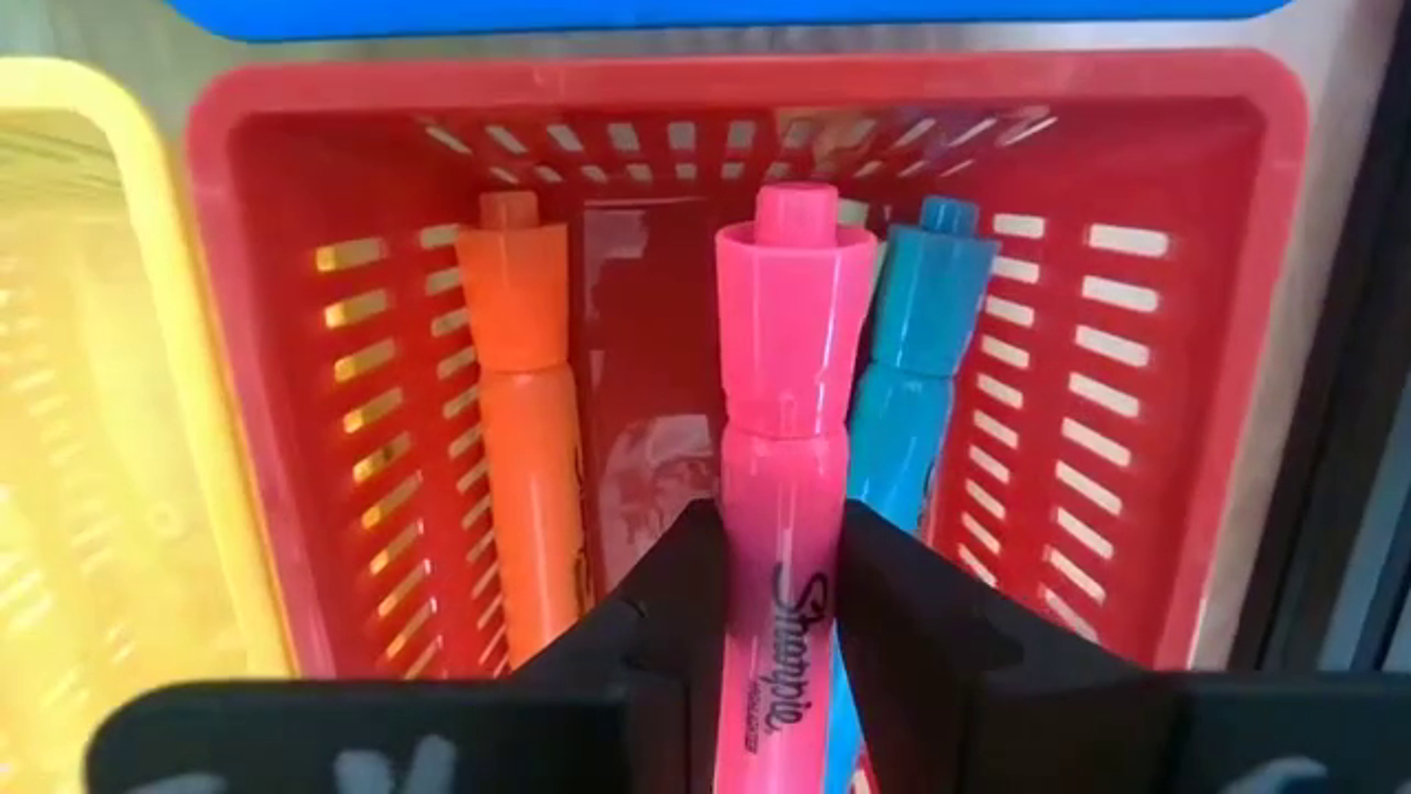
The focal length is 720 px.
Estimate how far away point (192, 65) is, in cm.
11.7
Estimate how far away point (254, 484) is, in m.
0.08
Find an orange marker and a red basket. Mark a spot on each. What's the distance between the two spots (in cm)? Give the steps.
Orange marker: pixel (530, 420), depth ≈ 12.2 cm
Red basket: pixel (1193, 331), depth ≈ 8.3 cm
Difference in the image plane ≈ 8.8 cm
Depth difference = 12.2 − 8.3 = 3.9 cm
Total distance = √(difference in the image plane² + depth difference²) = √(8.8² + 3.9²) = 9.6 cm
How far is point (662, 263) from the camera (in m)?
0.13
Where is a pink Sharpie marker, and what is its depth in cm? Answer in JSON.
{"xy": [785, 442], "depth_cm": 8.8}
